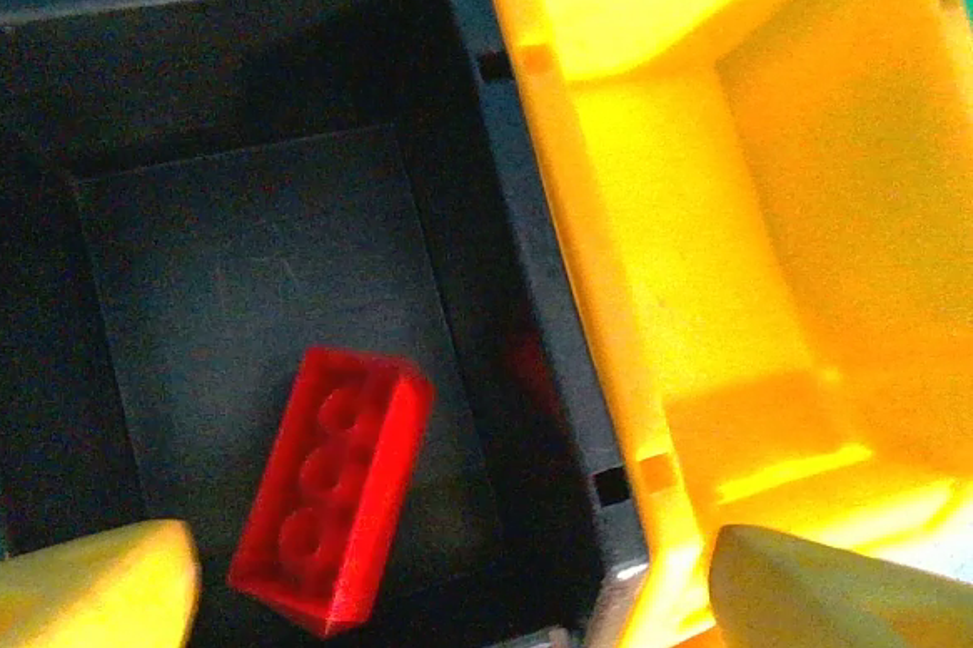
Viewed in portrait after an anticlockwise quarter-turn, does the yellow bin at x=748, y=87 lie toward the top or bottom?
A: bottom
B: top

B: top

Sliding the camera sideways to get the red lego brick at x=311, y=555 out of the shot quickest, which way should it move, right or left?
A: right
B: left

A: right

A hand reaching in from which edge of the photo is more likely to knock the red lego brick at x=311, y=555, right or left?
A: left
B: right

A: left

